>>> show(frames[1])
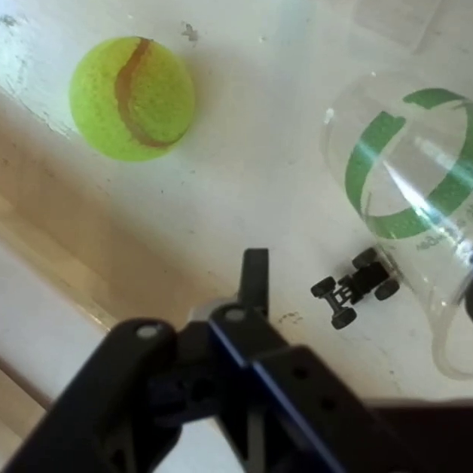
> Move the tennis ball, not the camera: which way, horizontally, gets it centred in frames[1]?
Right
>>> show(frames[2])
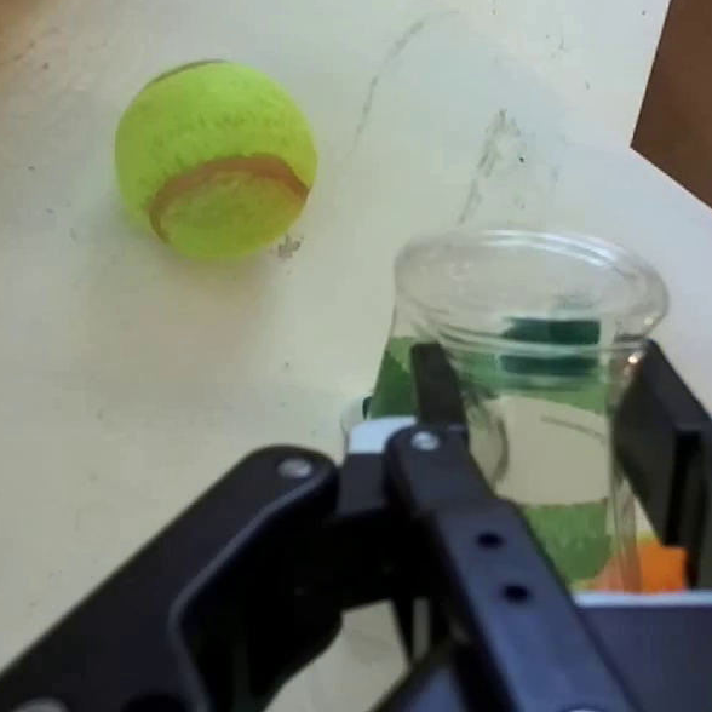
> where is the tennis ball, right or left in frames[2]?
Left
